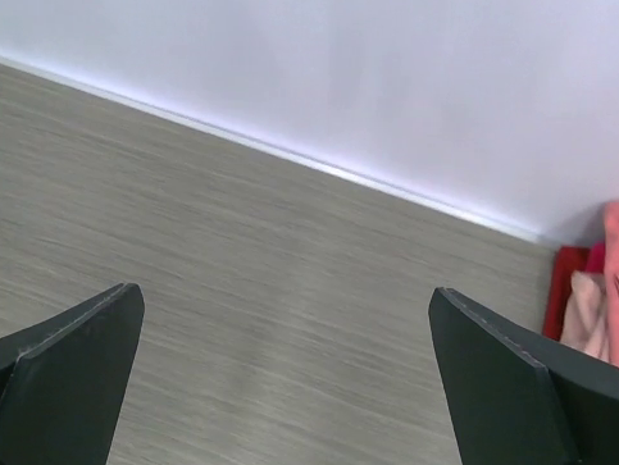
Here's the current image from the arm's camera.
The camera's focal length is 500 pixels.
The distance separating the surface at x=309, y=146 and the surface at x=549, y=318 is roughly twenty-seven centimetres.
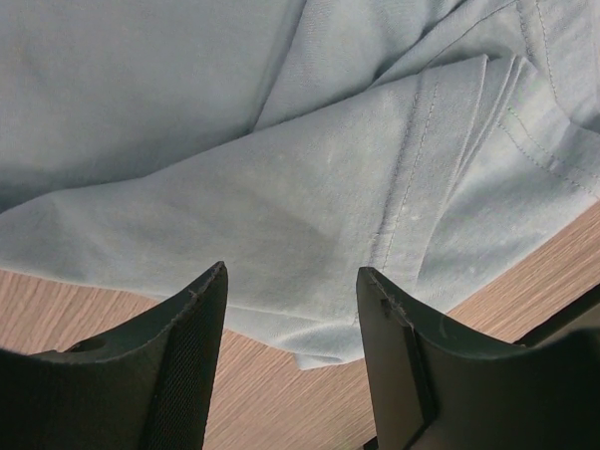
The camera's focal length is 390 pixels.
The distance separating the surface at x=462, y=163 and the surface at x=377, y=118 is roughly four centimetres.
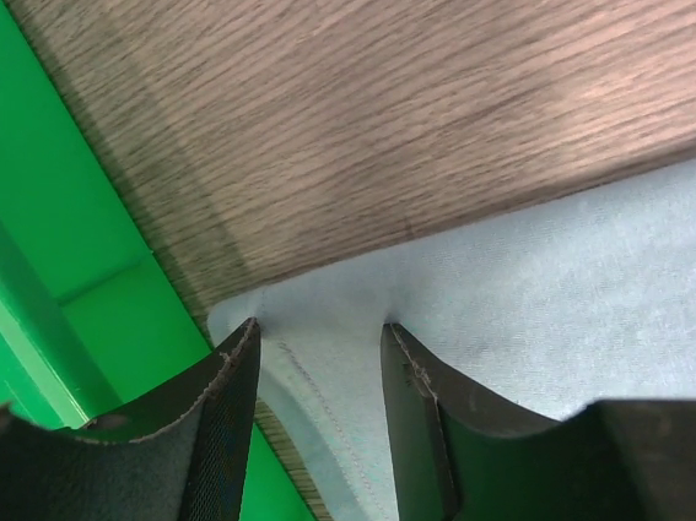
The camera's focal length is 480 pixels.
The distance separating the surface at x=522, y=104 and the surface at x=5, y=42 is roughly fifteen centimetres.
